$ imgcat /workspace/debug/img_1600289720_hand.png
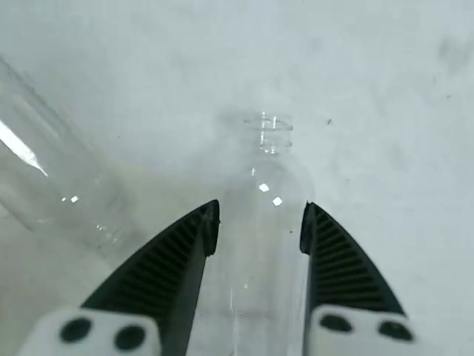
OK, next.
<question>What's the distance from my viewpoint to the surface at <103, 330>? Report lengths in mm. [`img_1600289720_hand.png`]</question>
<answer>71 mm.</answer>
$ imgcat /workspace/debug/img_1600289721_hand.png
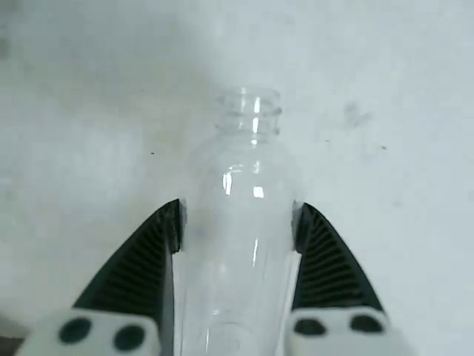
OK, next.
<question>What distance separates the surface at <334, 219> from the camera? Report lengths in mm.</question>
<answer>194 mm.</answer>
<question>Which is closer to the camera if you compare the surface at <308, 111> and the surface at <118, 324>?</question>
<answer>The surface at <118, 324>.</answer>
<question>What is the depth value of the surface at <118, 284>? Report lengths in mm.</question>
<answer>89 mm.</answer>
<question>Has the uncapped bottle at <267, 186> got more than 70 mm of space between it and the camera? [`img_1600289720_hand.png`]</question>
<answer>Yep.</answer>
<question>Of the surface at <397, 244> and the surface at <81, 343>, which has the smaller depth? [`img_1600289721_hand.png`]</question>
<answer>The surface at <81, 343>.</answer>
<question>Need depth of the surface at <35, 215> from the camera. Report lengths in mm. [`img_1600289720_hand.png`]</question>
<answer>184 mm.</answer>
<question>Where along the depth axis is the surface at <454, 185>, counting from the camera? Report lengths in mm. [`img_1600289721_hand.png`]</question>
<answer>189 mm.</answer>
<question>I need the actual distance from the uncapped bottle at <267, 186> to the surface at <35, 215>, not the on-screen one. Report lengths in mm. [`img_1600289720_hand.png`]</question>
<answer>129 mm.</answer>
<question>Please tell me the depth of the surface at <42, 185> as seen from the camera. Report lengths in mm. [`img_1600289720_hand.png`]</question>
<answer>180 mm.</answer>
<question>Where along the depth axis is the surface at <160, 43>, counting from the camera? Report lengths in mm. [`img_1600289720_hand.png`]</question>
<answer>158 mm.</answer>
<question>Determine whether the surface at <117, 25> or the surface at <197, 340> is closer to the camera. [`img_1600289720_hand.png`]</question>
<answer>The surface at <117, 25>.</answer>
